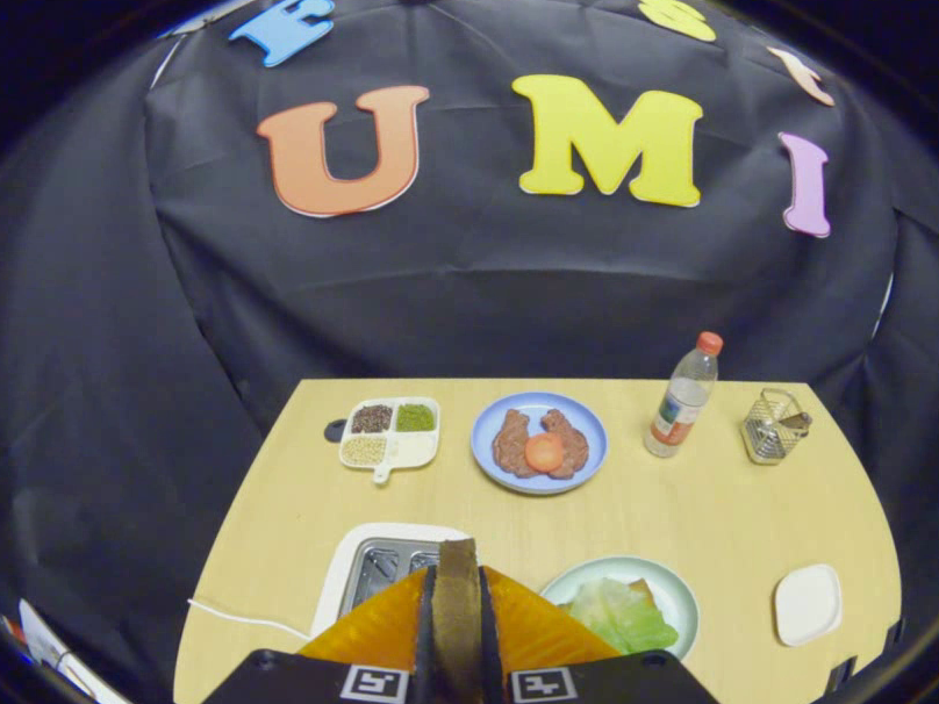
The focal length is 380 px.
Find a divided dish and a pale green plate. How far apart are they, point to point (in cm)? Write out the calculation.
Divided dish: pixel (389, 433), depth ≈ 59.0 cm
Pale green plate: pixel (666, 581), depth ≈ 35.3 cm
Gap across the image ≈ 40.8 cm
Depth gap = 59.0 - 35.3 = 23.7 cm
Total distance = √(gap across the image² + depth gap²) = √(40.8² + 23.7²) = 47.2 cm
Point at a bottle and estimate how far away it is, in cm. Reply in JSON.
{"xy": [683, 397], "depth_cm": 45.2}
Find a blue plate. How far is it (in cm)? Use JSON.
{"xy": [538, 406], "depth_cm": 62.7}
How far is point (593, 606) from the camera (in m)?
0.344
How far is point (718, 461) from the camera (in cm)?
52.0
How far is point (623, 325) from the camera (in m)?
0.737
